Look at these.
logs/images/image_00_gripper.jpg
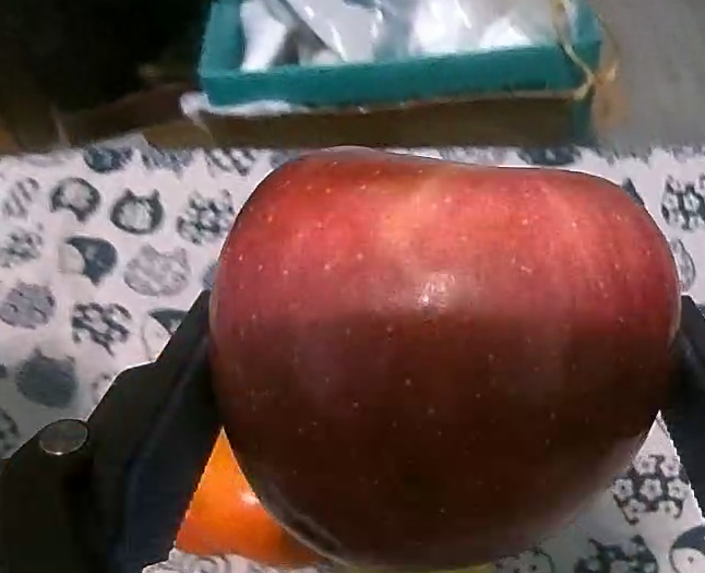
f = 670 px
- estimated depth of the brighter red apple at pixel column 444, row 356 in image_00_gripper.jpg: 82mm
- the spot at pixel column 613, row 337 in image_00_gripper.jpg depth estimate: 86mm
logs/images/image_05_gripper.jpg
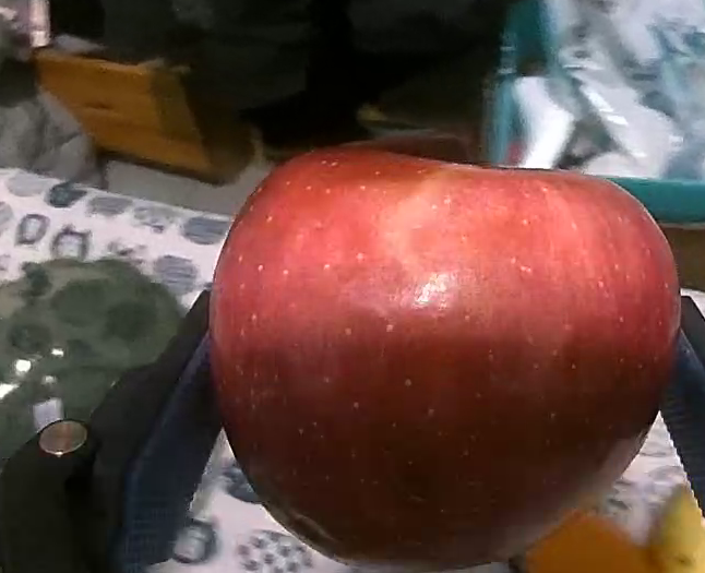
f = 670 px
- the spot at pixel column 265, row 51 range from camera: 623mm
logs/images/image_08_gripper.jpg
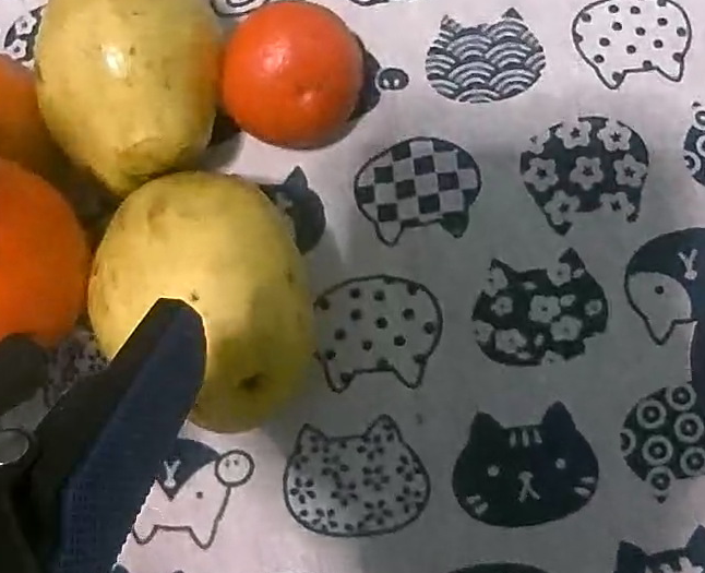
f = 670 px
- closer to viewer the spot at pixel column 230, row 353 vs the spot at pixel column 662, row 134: the spot at pixel column 230, row 353
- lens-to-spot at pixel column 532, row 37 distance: 211mm
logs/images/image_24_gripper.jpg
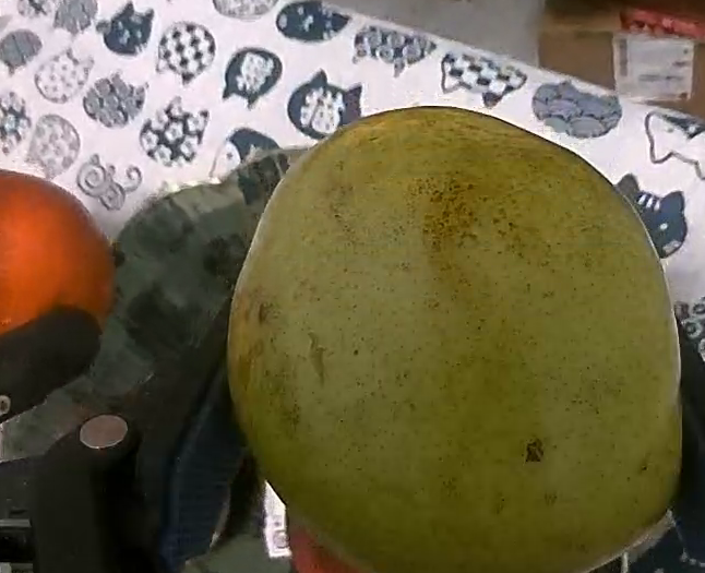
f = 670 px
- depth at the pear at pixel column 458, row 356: 69mm
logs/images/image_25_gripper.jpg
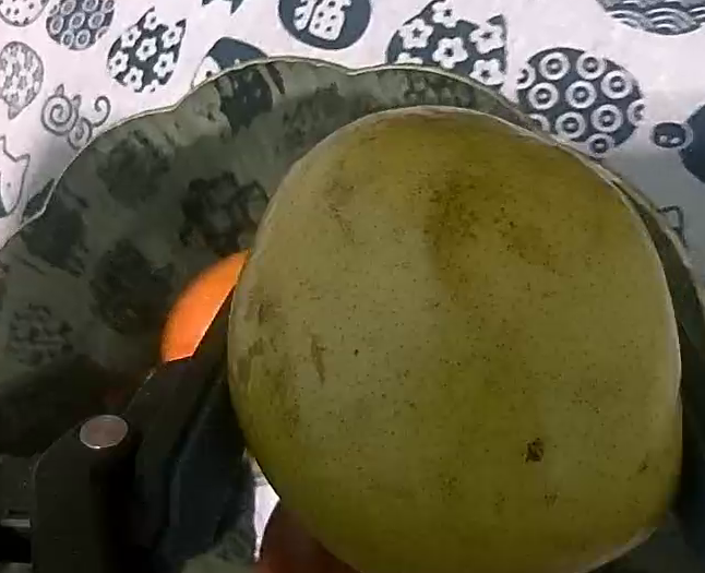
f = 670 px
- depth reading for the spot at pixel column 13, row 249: 221mm
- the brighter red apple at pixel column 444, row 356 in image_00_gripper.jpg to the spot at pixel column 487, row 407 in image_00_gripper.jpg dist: 9mm
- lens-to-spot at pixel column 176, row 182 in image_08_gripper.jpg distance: 175mm
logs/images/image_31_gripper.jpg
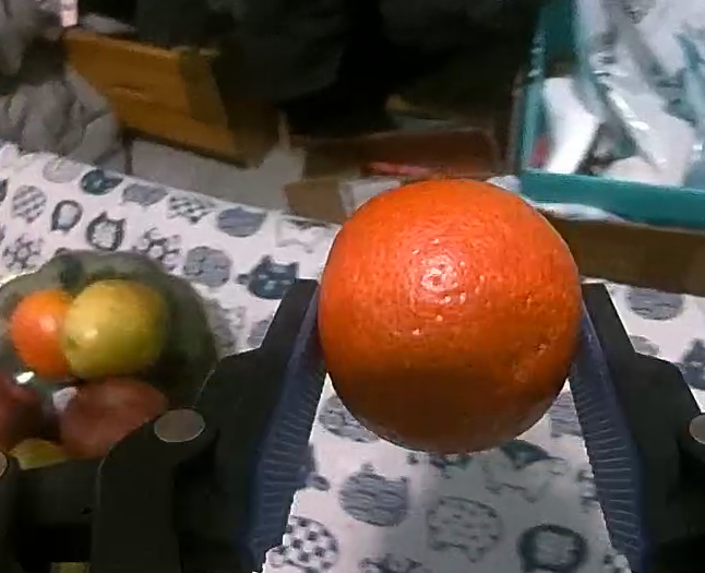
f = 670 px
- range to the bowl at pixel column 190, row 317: 431mm
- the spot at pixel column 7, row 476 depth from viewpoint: 75mm
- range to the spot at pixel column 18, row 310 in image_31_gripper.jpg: 434mm
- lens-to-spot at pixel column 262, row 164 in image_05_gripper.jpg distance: 1057mm
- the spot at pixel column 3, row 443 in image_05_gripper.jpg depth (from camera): 415mm
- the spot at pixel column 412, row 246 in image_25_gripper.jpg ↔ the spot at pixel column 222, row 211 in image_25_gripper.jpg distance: 180mm
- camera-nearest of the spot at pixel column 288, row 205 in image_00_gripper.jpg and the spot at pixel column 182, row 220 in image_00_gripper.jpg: the spot at pixel column 288, row 205 in image_00_gripper.jpg
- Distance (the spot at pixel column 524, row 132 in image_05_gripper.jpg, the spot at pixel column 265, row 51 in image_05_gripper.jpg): 261mm
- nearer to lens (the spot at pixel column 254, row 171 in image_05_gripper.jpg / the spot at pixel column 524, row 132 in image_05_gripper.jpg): the spot at pixel column 524, row 132 in image_05_gripper.jpg
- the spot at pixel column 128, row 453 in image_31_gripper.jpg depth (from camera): 78mm
